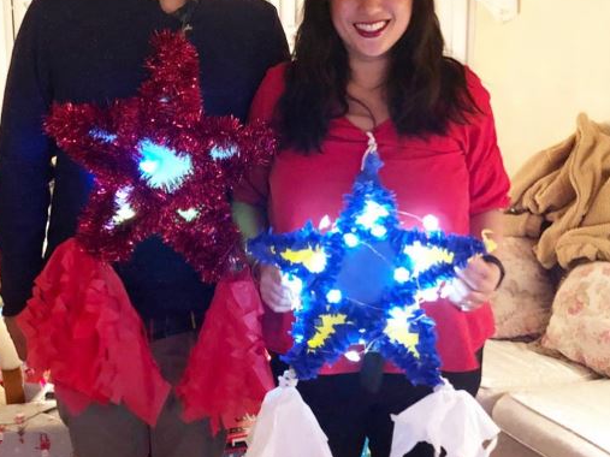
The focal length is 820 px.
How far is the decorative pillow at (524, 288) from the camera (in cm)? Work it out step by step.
Edges: (528, 239), (516, 340)
Actual span: about 33.9 cm
Span in the image = sqrt((528 - 516)^2 + (340 - 239)^2) = 102 px
Distance = focal length * actual span / span in the image = 820 * 33.9 / 102 = 272.5 cm
